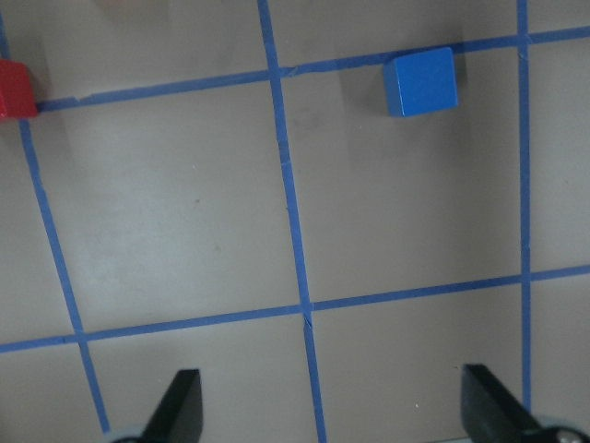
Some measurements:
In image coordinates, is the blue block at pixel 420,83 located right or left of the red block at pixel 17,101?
right
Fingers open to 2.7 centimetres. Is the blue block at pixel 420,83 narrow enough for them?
no
